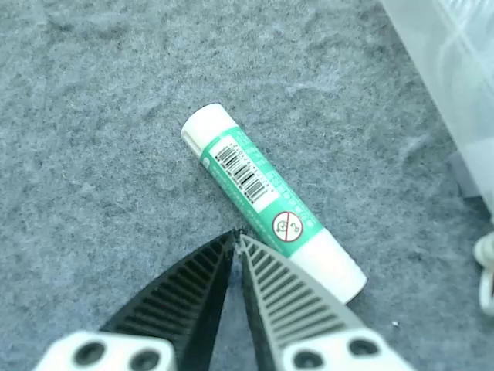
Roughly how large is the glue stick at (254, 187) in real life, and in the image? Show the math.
Real size ≈ 8.4 cm
Opposite edges: (192, 114), (351, 300)
Size in the image = √((351 - 192)² + (300 - 114)²) = 245 px
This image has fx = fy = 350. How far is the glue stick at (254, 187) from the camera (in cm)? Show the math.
Depth = focal length × real size / size in the image = 350 × 8.4 / 245 = 12.0 cm
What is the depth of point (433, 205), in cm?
12.3
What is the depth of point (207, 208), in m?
0.140
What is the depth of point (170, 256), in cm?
14.2
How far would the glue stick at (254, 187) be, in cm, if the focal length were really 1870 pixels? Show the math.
Depth = focal length × real size / size in the image = 1870 × 8.4 / 245 = 64.1 cm
